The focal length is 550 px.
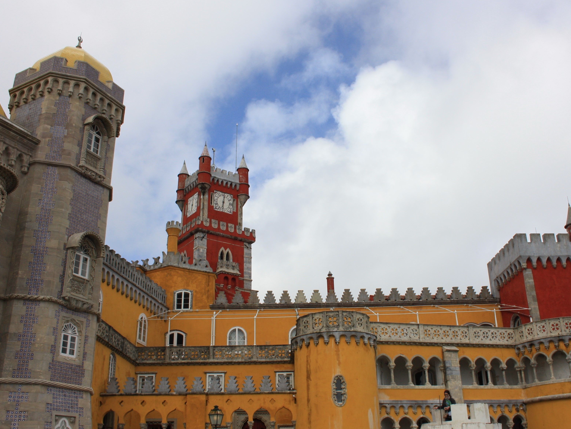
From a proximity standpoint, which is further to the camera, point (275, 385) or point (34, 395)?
point (275, 385)

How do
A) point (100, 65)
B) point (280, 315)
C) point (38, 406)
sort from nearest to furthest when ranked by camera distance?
1. point (38, 406)
2. point (100, 65)
3. point (280, 315)

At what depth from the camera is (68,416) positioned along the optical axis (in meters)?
19.4

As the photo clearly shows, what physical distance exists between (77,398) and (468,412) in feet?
58.3

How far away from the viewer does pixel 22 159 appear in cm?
2139

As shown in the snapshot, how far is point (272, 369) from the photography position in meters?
30.0

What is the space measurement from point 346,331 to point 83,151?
13898 mm

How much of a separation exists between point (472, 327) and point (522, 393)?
421 centimetres

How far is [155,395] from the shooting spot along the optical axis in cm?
2501

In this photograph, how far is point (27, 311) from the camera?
19.4 metres

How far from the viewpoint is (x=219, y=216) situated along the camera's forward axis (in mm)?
60639

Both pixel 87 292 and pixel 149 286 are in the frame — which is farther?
pixel 149 286

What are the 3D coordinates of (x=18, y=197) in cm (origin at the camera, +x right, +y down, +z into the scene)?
(-1007, -65, 2108)

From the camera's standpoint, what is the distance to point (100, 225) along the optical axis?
2298 centimetres

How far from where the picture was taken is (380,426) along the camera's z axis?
25882 millimetres

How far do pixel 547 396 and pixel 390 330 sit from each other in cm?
861

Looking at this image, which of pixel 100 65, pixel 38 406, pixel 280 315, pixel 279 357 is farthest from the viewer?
pixel 280 315

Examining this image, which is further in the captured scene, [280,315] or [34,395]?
[280,315]

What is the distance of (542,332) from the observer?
1146 inches

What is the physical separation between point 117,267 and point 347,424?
13961 mm

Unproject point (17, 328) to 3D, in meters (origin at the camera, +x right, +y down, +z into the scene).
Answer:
(-9.16, 3.89, 19.09)

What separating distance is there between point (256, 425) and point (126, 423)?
868 cm

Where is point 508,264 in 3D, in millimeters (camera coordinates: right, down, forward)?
(14207, 3191, 34535)
